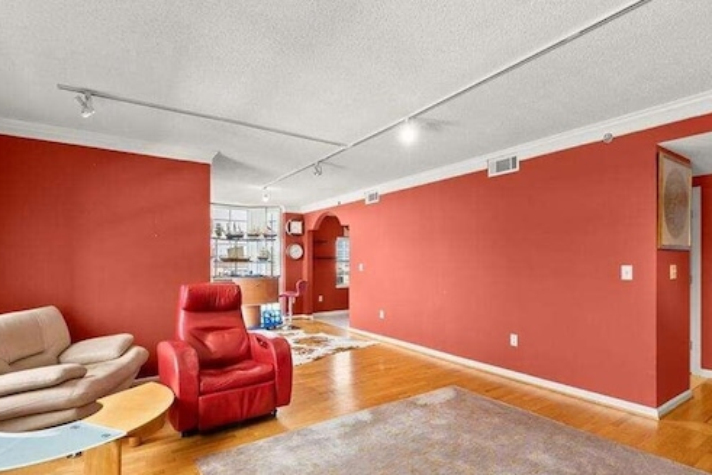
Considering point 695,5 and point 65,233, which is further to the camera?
point 65,233

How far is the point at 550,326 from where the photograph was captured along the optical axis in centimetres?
381

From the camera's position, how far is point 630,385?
10.4ft

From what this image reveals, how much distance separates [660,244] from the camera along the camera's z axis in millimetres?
3075

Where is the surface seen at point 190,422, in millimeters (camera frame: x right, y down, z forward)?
(-1198, 1354, 2770)

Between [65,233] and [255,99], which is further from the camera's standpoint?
[65,233]

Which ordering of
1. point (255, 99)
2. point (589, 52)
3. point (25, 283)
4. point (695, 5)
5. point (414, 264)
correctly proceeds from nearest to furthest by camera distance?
point (695, 5)
point (589, 52)
point (255, 99)
point (25, 283)
point (414, 264)

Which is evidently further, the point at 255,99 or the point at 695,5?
the point at 255,99

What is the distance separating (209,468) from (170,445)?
0.52 metres

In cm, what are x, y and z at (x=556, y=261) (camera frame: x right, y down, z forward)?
(205, 25, 380)

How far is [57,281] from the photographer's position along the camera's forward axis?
383 centimetres

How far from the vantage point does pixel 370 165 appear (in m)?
5.14

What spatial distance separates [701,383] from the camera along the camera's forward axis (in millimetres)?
3835

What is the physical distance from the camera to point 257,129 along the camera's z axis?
3.81 meters

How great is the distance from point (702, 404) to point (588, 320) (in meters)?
1.22

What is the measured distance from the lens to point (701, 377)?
4025 millimetres

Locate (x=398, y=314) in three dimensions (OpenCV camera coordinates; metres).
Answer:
(0.67, 1.22, 5.88)

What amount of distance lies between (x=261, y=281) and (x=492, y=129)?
4.45 m

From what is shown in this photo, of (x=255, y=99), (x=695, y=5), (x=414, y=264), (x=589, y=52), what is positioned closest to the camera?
(x=695, y=5)

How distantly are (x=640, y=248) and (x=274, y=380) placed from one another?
3.30 m

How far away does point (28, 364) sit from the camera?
303 cm

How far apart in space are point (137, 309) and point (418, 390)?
3100mm

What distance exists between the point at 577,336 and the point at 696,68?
235cm
